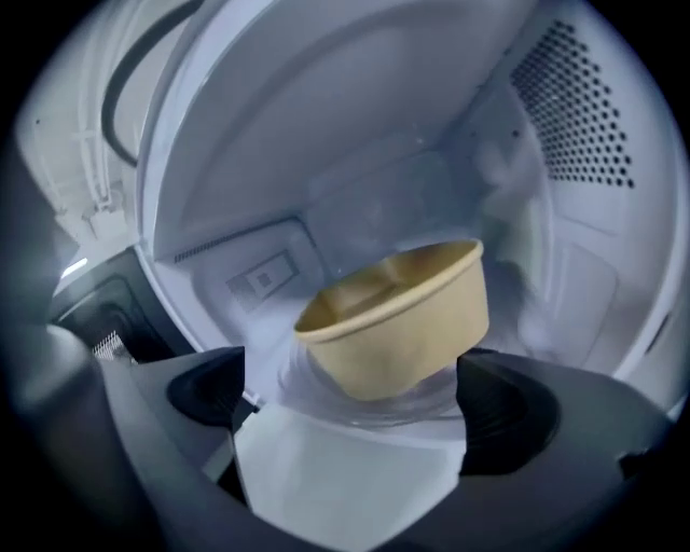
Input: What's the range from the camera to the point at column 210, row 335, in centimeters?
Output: ~14.5 cm
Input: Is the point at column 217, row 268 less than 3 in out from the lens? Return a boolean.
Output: False
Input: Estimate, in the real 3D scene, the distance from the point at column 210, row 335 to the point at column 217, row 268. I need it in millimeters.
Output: ~81 mm
